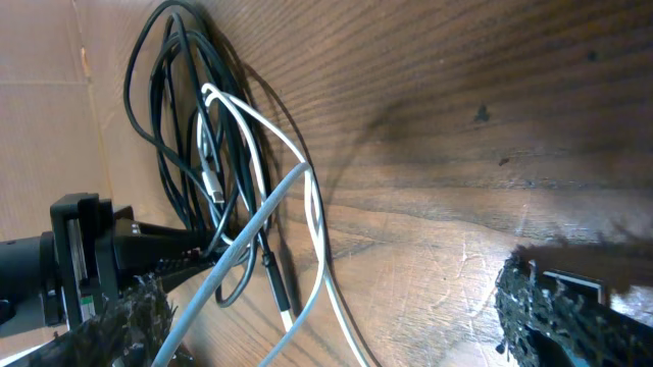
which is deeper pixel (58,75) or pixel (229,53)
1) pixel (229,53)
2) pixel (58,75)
2

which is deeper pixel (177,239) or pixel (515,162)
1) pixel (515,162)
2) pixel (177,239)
2

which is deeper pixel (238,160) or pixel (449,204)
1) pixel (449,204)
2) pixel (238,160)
2

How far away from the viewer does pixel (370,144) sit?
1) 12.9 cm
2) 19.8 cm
1

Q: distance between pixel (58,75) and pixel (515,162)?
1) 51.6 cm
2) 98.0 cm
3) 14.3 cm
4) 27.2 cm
2

